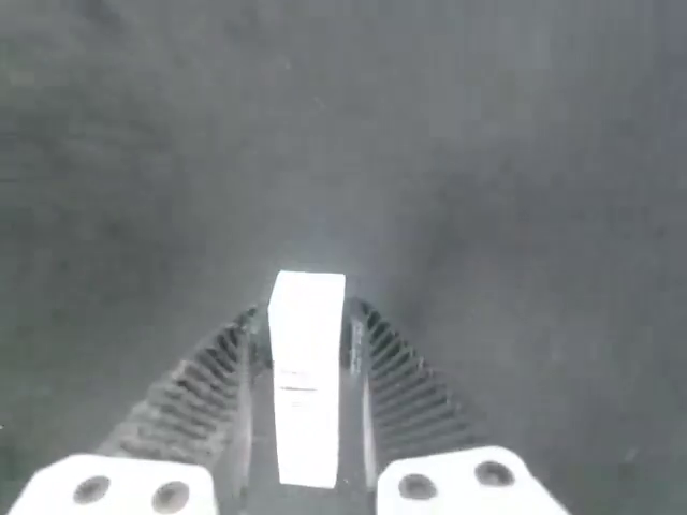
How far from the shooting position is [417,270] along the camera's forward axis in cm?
20.2

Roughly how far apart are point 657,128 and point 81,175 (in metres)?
0.232

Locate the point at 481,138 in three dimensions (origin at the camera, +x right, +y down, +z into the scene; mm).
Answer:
(58, -45, 197)

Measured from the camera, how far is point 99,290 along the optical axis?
0.202 m

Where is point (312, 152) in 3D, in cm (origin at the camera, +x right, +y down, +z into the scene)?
(-1.0, -4.0, 19.7)

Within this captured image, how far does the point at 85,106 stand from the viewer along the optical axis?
0.195 metres

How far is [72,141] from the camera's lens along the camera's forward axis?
0.645ft

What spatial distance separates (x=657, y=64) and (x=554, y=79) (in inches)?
1.63

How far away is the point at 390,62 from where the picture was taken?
19.3cm

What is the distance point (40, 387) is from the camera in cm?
20.5

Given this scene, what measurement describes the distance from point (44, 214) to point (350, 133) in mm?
129

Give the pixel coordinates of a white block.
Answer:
(306, 387)

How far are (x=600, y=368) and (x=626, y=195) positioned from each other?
73mm

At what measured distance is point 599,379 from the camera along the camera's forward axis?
8.13 inches

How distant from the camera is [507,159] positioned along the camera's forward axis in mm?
198
